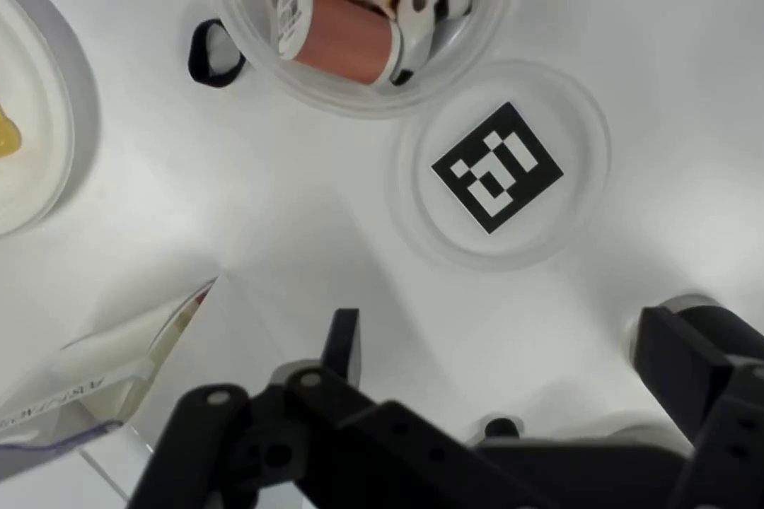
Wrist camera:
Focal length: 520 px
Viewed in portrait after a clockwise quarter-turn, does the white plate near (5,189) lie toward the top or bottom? top
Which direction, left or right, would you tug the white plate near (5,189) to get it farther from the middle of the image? left
